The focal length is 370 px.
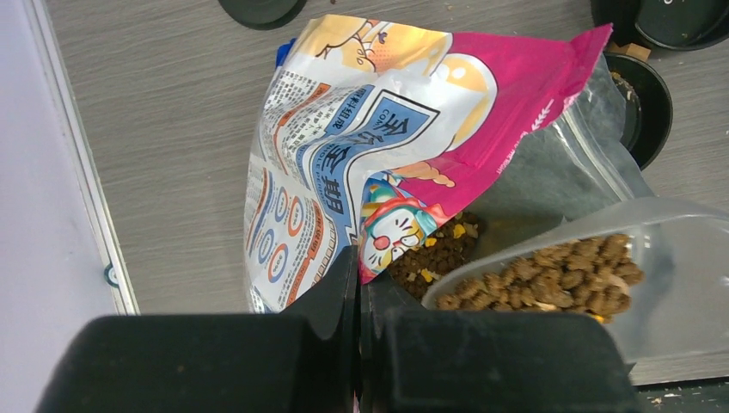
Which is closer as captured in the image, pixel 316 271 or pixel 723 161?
pixel 316 271

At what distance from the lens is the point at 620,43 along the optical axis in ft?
1.206

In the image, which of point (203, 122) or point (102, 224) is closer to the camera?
point (203, 122)

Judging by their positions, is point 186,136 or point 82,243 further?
point 82,243

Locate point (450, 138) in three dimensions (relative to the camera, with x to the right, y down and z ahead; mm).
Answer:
(34, -27, 144)

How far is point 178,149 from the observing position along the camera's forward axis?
1.478 feet

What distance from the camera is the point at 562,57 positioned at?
0.458ft

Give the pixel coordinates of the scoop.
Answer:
(559, 275)

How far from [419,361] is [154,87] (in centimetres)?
50.7

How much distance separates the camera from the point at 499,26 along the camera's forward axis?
397mm

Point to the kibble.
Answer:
(434, 254)

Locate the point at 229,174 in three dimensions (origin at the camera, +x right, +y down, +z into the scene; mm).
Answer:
(-163, -40, 451)

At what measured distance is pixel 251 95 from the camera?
1.417 ft

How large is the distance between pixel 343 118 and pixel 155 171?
383 mm

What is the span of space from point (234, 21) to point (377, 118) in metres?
0.347

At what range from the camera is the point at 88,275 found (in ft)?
1.681

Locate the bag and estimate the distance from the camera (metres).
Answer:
[369, 147], 0.150 metres

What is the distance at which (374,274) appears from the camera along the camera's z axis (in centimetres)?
10.9

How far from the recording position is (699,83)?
391 mm

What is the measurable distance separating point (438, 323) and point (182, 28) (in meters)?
0.497
